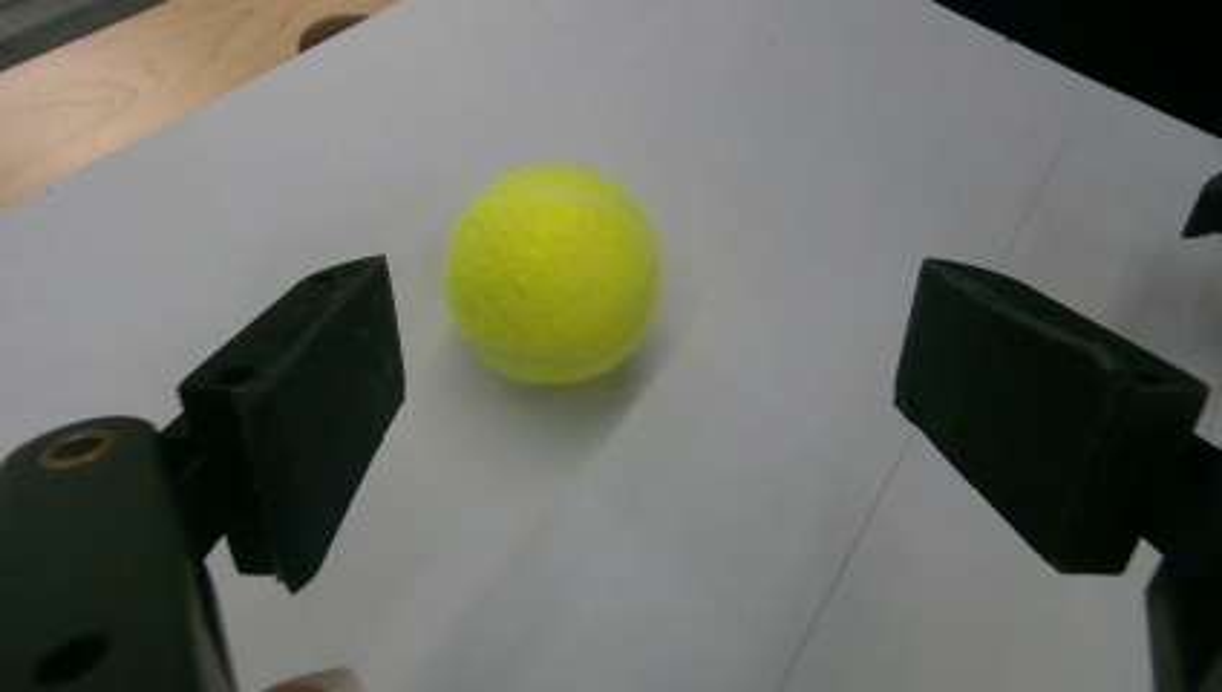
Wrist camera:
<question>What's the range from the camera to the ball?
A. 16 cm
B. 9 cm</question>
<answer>A. 16 cm</answer>
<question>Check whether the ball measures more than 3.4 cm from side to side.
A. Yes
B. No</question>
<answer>A. Yes</answer>
